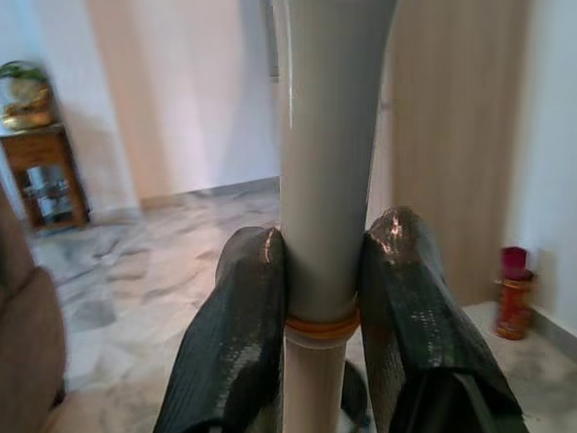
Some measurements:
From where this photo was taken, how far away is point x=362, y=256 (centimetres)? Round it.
Roughly 9 cm from the viewpoint.
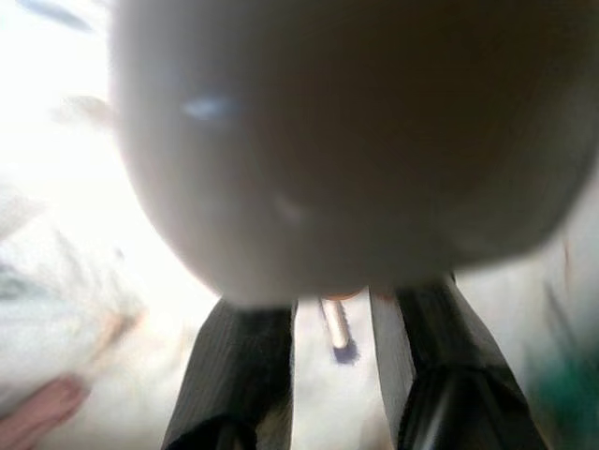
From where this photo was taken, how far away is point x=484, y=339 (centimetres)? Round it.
Roughly 7 cm from the viewpoint.
